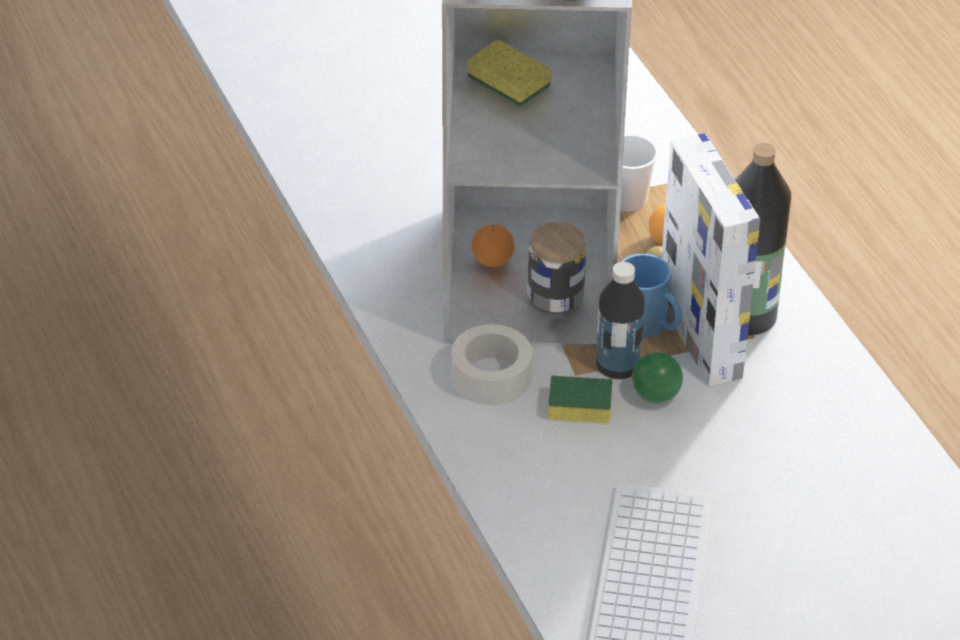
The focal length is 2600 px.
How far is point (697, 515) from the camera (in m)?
3.467
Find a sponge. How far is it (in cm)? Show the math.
Location: (580, 399)
Edge pixels: (549, 397), (610, 401)
Size in the image = √((610 − 549)² + (401 − 397)²) = 61 px
Real size ≈ 8.6 cm
Depth = focal length × real size ÷ size in the image = 2600 × 8.6 ÷ 61 = 366.6 cm
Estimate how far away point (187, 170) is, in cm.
492.4
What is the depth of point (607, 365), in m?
3.661
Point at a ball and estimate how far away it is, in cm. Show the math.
Location: (657, 377)
Edge pixels: (632, 377), (682, 377)
Size in the image = 682 − 632 = 50 px
Real size ≈ 6.9 cm
Depth = focal length × real size ÷ size in the image = 2600 × 6.9 ÷ 50 = 358.8 cm
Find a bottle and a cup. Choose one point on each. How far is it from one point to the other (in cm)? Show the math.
Bottle: pixel (620, 324), depth ≈ 359.9 cm
Cup: pixel (637, 171), depth ≈ 386.5 cm
Gap in the image plane ≈ 23.1 cm
Depth gap = 386.5 − 359.9 = 26.6 cm
Straight-line distance = √(gap in the image plane² + depth gap²) = √(23.1² + 26.6²) = 35.2 cm
